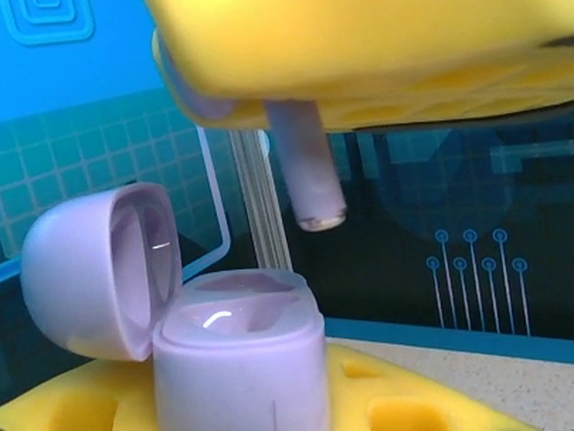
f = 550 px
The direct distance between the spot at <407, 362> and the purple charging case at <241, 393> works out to 703 mm.
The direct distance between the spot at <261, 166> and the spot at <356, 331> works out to 285 mm.
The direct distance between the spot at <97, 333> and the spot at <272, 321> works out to 21 mm.
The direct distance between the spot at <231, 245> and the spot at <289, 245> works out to 103 mm.
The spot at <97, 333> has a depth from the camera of 65 mm.
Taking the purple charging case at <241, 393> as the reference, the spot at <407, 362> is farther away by 666 mm.
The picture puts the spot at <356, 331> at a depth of 848 mm.
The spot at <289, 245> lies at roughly 897 mm from the camera.
